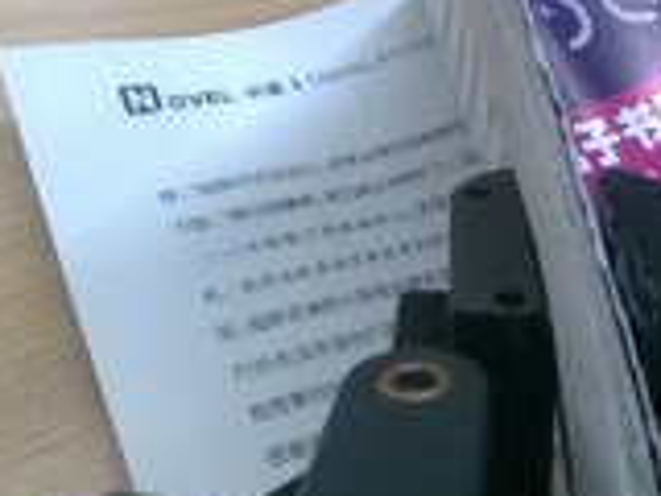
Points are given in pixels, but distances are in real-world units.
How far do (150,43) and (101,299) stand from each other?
0.058 metres

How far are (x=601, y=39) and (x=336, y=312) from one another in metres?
0.069

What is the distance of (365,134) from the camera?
0.577ft

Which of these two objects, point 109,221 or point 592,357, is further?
point 109,221

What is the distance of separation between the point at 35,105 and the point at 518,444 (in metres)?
0.119

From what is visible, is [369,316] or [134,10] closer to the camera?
[369,316]

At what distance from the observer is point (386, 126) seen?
177 mm

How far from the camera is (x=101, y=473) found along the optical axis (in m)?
0.134

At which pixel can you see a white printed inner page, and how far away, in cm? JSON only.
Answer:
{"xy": [229, 241], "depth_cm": 15.9}

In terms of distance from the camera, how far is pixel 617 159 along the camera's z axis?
0.154 m

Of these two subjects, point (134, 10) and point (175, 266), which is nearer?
point (175, 266)

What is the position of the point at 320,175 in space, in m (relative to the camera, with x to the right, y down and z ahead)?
(-0.001, -0.013, 0.169)

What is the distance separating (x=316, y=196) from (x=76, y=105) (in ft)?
0.148

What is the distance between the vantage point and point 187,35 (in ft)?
0.622

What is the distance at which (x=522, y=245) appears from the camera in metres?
0.093

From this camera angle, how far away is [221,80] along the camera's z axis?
0.180 m

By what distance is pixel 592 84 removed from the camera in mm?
159

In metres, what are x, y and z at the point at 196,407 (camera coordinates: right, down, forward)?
(-0.019, 0.024, 0.140)
